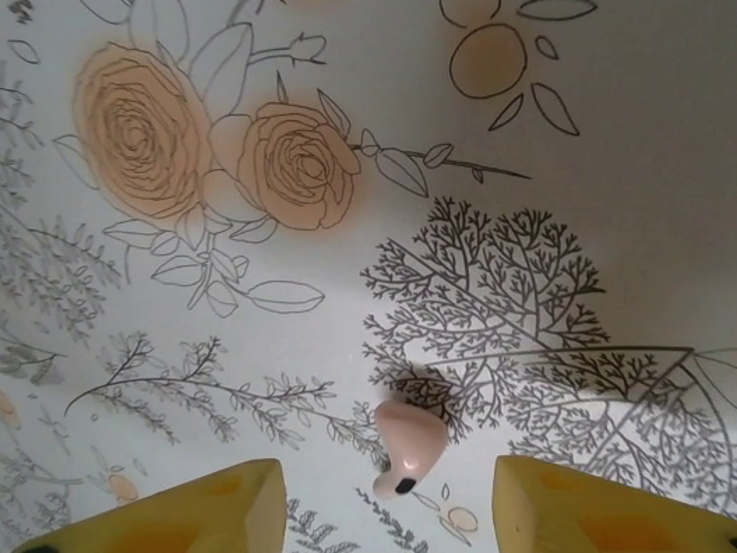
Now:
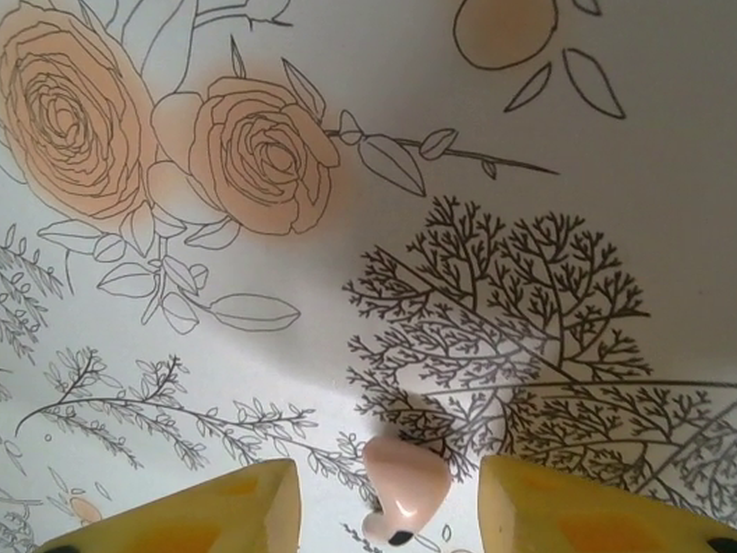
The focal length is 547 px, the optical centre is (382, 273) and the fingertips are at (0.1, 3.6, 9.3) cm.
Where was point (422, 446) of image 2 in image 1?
[425, 411]
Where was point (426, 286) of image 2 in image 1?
[428, 271]
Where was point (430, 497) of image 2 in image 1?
[431, 453]
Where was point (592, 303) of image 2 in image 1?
[560, 282]
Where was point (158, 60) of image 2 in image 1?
[217, 89]
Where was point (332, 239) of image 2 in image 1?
[353, 233]
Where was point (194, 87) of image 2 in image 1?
[246, 110]
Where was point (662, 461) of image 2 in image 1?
[621, 417]
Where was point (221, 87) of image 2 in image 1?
[267, 110]
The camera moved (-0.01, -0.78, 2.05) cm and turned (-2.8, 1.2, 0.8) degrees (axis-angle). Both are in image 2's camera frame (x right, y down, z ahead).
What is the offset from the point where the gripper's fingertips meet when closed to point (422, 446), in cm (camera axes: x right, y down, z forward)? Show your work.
Match in image 1: (425, 411)
Lens distortion: small
Corrected for the turn = (425, 411) rotated by (2.8, -1.2, -0.8) degrees = (415, 382)
Disparity in y = 382 - 446 = -64 px
Pixels from centre = 382 - 273 = 109 px
Depth = (focal length * move down - pixels from centre * move ahead) / disparity = (547 * (-0.78) - 109 * 2.05) / (-64) = (-426.66 - 223.45) / (-64) = -650.11 / (-64) = 10.2 cm
Right of the camera = (x - centre x) * depth / focal length = (422 - 382) * 10.2 / 547 = 0.7 cm
Down from the camera = (y - centre y) * depth / focal length = (446 - 273) * 10.2 / 547 = 3.2 cm
Offset = (right, down, depth) - fingertips = (0.7, 3.2, 10.2) - (0.1, 3.6, 9.3) = (0.6, -0.4, 0.9) cm
Between the fingers? maybe
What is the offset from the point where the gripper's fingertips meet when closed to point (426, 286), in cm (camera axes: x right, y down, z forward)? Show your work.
Match in image 1: (428, 271)
Lens distortion: small
Corrected for the turn = (428, 271) rotated by (2.8, -1.2, -0.8) degrees = (416, 244)
Disparity in y = 244 - 286 = -42 px
Pixels from centre = 244 - 273 = -29 px
Depth = (focal length * move down - pixels from centre * move ahead) / disparity = (547 * (-0.78) - (-29) * 2.05) / (-42) = (-426.66 - (-59.45)) / (-42) = -367.21 / (-42) = 8.7 cm
Right of the camera = (x - centre x) * depth / focal length = (426 - 382) * 8.7 / 547 = 0.7 cm
Down from the camera = (y - centre y) * depth / focal length = (286 - 273) * 8.7 / 547 = 0.2 cm
Offset = (right, down, depth) - fingertips = (0.7, 0.2, 8.7) - (0.1, 3.6, 9.3) = (0.6, -3.4, -0.6) cm
Between the fingers? no
